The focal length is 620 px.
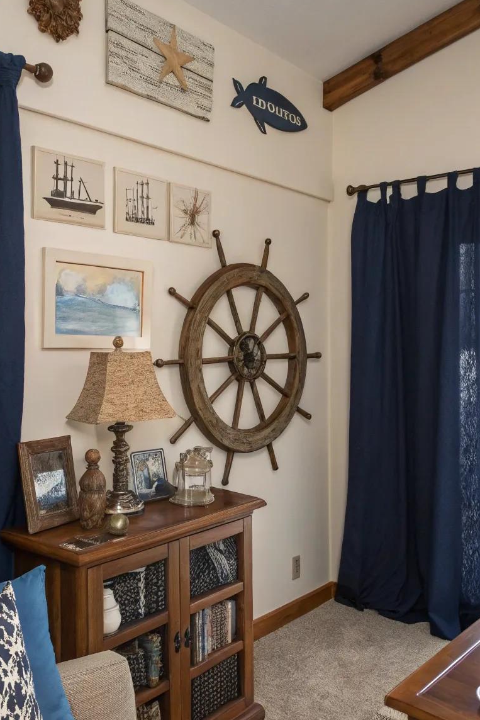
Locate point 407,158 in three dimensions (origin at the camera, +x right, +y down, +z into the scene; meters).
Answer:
(0.90, -1.08, 3.36)

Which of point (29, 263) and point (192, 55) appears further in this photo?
point (192, 55)

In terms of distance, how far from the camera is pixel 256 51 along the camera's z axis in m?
3.11

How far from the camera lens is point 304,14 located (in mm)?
2931

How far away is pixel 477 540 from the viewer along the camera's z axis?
9.94 feet

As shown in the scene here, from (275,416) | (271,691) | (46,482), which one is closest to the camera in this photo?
(46,482)

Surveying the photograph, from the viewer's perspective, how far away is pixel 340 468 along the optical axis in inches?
142

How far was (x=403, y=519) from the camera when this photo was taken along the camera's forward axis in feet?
10.7

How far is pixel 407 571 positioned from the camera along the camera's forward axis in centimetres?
326

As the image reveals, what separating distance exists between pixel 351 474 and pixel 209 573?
1454mm

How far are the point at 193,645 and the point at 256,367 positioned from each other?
4.37 ft

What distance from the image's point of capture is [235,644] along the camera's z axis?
2.27m

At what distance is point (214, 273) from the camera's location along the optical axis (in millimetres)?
2823

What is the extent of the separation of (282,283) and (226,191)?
1.86ft

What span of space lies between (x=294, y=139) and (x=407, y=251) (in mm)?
852

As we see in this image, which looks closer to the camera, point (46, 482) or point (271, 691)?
point (46, 482)

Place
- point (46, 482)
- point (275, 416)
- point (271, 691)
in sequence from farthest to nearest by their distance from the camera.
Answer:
point (275, 416)
point (271, 691)
point (46, 482)

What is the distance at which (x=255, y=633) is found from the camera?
301cm

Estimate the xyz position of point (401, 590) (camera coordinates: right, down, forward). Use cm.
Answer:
(85, 121, 326)

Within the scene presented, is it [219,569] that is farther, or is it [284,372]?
[284,372]

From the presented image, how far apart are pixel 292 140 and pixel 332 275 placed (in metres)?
0.79

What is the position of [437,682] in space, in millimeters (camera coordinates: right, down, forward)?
(510, 834, 1604)

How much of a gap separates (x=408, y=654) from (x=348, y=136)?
2.75m
